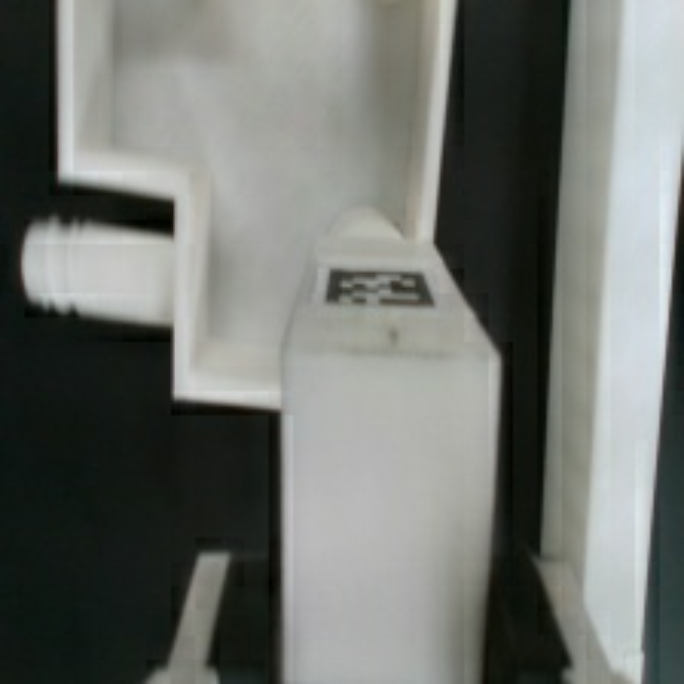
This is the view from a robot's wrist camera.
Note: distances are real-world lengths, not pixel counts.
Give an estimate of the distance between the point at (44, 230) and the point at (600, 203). It's about 6.6 inches.
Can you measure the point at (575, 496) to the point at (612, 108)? approx 2.6 inches
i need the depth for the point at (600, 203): Around 5.5 inches.
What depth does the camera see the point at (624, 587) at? Its depth is about 5.8 inches.
